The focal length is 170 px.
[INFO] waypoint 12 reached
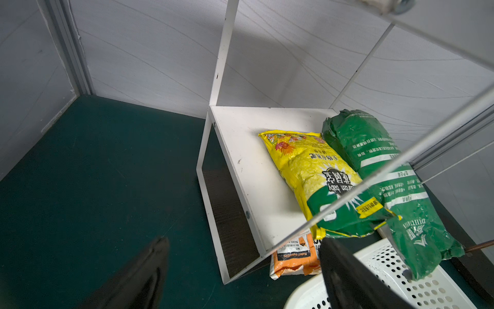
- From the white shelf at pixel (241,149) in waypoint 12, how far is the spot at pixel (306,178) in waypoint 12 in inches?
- ~3 in
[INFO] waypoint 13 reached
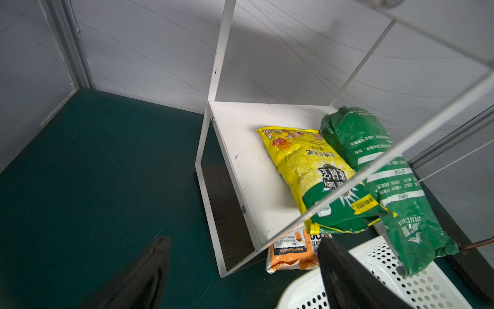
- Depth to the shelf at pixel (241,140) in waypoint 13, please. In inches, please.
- ~9 in
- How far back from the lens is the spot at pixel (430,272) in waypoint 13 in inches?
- ~13 in
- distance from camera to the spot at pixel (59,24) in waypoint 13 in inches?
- ~14 in
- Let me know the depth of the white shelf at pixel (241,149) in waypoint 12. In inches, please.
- ~9 in
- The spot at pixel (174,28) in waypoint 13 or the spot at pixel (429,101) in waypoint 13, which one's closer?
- The spot at pixel (174,28) in waypoint 13
